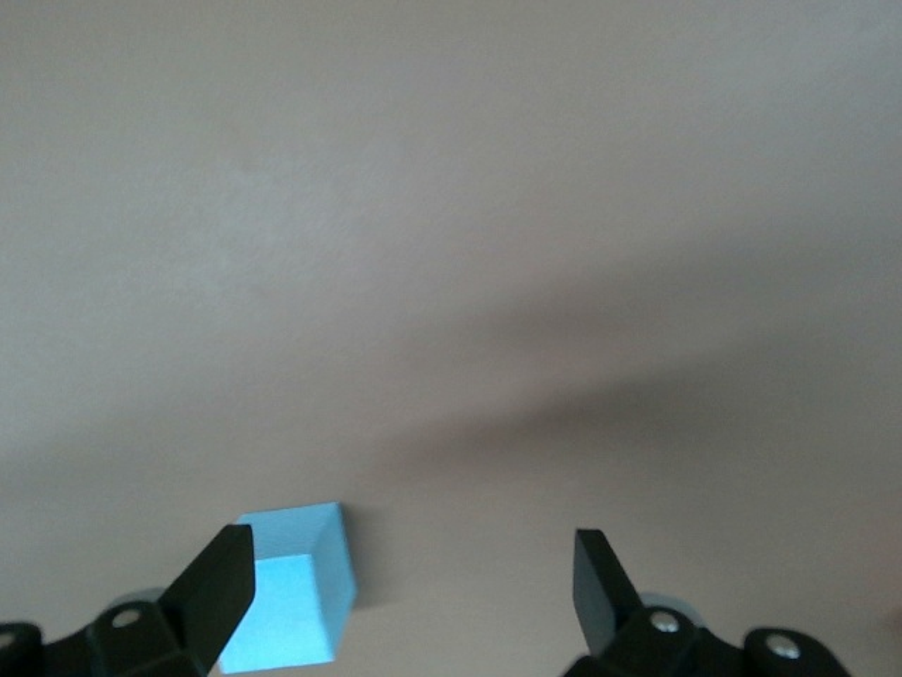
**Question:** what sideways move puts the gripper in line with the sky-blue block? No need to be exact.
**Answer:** The lateral shift required before the jaws line up with the sky-blue block is 7 cm to the left.

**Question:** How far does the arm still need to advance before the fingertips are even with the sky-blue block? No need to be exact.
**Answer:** Along the gripper's pointing direction, the sky-blue block lies ahead of the fingertips by 9 cm.

